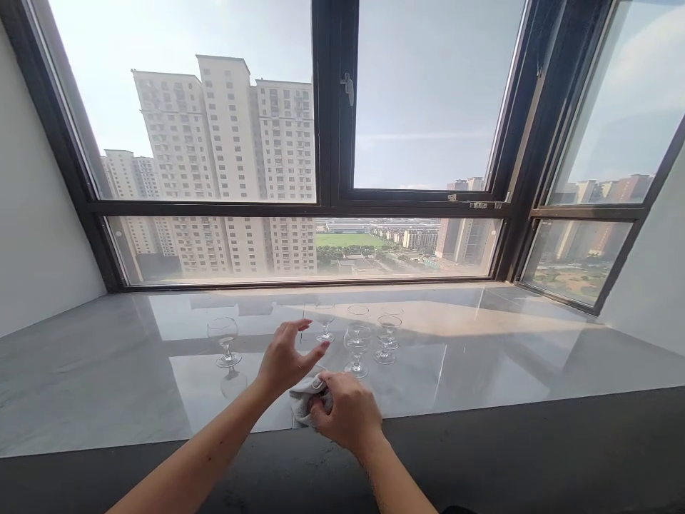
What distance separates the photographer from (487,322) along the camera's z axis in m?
0.714

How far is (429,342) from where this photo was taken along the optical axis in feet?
1.947

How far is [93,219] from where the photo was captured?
834mm

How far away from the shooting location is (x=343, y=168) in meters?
0.853

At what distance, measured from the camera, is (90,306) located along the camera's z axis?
82.9 cm

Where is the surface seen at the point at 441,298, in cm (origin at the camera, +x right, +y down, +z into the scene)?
(45.0, 24.9, 101.1)

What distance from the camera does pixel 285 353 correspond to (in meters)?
0.346

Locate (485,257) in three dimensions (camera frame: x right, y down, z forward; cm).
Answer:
(76.3, 0.7, 118.7)

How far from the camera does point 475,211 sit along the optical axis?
1011 mm

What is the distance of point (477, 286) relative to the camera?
112.1 centimetres

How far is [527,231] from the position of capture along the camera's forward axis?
101.0 centimetres

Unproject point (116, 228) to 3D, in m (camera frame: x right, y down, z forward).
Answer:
(-0.923, -0.156, 0.899)
